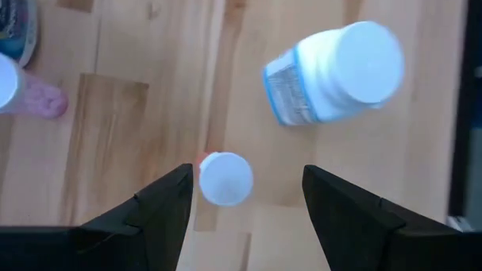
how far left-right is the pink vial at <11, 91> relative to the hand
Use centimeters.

left by 10.1 cm

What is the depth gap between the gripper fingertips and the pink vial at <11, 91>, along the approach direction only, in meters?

0.009 m

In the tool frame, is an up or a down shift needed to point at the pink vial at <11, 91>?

up

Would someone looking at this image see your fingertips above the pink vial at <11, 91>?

no

